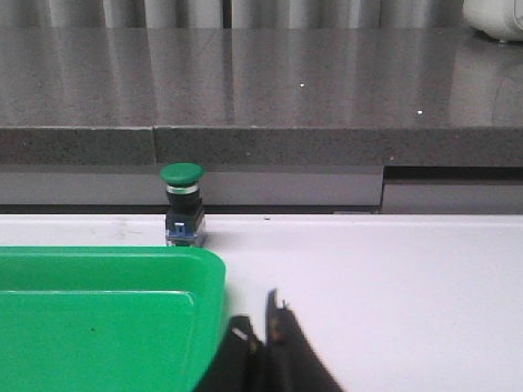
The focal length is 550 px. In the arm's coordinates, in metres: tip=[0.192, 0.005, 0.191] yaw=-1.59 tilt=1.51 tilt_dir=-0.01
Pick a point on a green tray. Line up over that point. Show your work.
Green tray: at (50, 360)
Where the gripper would land: below the picture
Error right in the picture: about -0.151 m
Error up in the picture: about 0.203 m
Picture right, in the arm's axes = (cos(yaw), sin(yaw)) = (cos(-1.59), sin(-1.59)) = (-0.019, -1.000)
Picture up, in the arm's axes = (-sin(yaw), cos(yaw)) = (1.000, -0.019)
Move = error right * picture right + error up * picture up = -0.151 * (-0.019, -1.000) + 0.203 * (1.000, -0.019) = (0.206, 0.147) m
Goal = tip + move = (0.192, 0.005) + (0.206, 0.147) = (0.398, 0.152) m
Distance to move = sqrt(0.206^2 + 0.147^2) = 0.253 m
Already lined up (within 0.02 m)? 0.253 >= 0.02, so no
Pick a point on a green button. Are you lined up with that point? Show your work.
Green button: at (179, 173)
Where the gripper would land: below the picture
Error right in the picture: about -0.075 m
Error up in the picture: about 0.353 m
Picture right, in the arm's axes = (cos(yaw), sin(yaw)) = (cos(-1.59), sin(-1.59)) = (-0.019, -1.000)
Picture up, in the arm's axes = (-sin(yaw), cos(yaw)) = (1.000, -0.019)
Move = error right * picture right + error up * picture up = -0.075 * (-0.019, -1.000) + 0.353 * (1.000, -0.019) = (0.354, 0.068) m
Goal = tip + move = (0.192, 0.005) + (0.354, 0.068) = (0.546, 0.073) m
Distance to move = sqrt(0.354^2 + 0.068^2) = 0.360 m
Lined up (within 0.02 m)? 0.360 >= 0.02, so no
